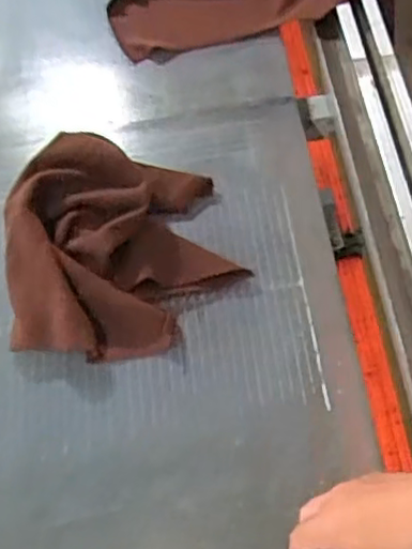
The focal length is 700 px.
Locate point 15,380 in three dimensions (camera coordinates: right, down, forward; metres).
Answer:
(-0.173, 0.101, 0.683)

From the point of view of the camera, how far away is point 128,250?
2.312ft

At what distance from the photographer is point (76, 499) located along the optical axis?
0.614 meters

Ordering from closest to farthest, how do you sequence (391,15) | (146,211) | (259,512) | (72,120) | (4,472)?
(259,512) < (4,472) < (146,211) < (72,120) < (391,15)

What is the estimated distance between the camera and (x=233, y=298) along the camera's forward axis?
708 mm

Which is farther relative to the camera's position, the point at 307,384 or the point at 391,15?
the point at 391,15

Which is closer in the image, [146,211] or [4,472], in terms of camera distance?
[4,472]

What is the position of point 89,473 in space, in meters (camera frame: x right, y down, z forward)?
(-0.100, 0.176, 0.625)

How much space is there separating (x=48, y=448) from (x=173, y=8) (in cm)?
56.7

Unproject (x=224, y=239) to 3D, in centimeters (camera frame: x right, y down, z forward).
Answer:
(2.1, -3.5, 74.2)

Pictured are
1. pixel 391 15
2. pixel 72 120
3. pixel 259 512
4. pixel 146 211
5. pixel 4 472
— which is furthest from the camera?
pixel 391 15

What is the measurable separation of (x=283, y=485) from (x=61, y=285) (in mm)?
278

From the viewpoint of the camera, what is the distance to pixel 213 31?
2.985 feet

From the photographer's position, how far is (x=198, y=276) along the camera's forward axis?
0.713 meters

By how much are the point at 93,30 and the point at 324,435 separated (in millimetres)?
597

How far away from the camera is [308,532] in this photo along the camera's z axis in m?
0.489

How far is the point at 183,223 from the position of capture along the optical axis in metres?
0.755

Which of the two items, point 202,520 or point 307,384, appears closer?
point 202,520

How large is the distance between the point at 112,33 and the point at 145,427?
1.685 feet

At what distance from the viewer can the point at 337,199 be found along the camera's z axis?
1123 mm

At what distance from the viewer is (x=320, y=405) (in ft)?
2.081

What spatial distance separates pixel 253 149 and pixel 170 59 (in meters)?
0.171

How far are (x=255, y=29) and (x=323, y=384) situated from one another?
0.481 metres
